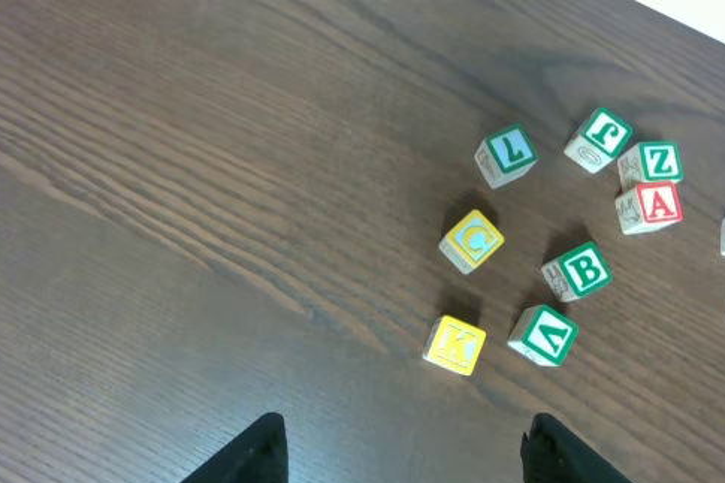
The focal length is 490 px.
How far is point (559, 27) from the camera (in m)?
0.392
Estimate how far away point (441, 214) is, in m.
0.354
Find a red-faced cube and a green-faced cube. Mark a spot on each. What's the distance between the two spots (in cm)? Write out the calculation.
Red-faced cube: at (649, 204), depth ≈ 33.9 cm
Green-faced cube: at (507, 157), depth ≈ 33.4 cm
Gap across the image ≈ 10.6 cm
Depth gap = 33.9 − 33.4 = 0.5 cm
Total distance = √(gap across the image² + depth gap²) = √(10.6² + 0.5²) = 10.6 cm
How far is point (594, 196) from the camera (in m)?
0.368
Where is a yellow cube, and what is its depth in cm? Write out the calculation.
Location: (456, 338)
Opposite edges: (431, 335), (478, 355)
Size in the image = √((478 − 431)² + (355 − 335)²) = 51 px
True size ≈ 3.2 cm
Depth = focal length × true size ÷ size in the image = 490 × 3.2 ÷ 51 = 30.7 cm
